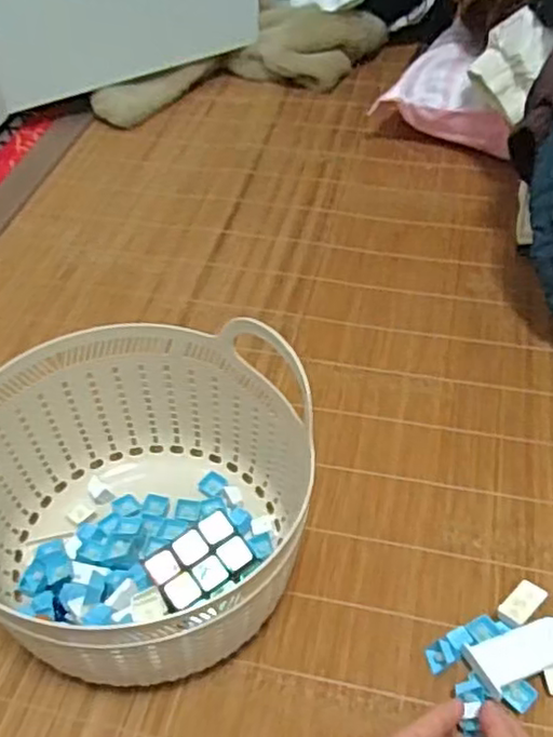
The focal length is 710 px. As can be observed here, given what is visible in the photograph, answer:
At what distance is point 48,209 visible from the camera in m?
0.841

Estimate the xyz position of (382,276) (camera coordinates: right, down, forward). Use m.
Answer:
(0.110, -0.093, 0.750)

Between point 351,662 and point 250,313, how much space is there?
0.369 meters

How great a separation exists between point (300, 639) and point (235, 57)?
2.942ft

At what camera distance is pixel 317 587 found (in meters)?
0.488

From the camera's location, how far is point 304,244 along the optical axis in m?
0.788

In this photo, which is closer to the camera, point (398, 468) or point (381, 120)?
point (398, 468)

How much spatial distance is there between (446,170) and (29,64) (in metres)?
0.546

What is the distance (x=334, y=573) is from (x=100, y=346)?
235 millimetres

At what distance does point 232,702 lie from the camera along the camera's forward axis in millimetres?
432

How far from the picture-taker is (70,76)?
0.986m

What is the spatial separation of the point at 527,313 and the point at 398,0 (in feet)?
2.148

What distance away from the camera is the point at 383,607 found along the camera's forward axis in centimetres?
47.5

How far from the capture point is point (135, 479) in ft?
1.816

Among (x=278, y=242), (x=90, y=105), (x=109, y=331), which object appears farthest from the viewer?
(x=90, y=105)

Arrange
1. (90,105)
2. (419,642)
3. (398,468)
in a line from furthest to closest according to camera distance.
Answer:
(90,105), (398,468), (419,642)

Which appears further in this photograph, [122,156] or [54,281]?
[122,156]

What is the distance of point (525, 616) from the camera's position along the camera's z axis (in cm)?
45.7

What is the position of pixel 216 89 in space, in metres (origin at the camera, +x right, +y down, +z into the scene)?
(-0.086, -0.392, 1.054)

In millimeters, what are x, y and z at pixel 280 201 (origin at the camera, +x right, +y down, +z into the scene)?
(4, -190, 846)

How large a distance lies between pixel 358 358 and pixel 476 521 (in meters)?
0.195

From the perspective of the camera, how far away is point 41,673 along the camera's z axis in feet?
1.477

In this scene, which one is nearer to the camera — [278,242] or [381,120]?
[278,242]
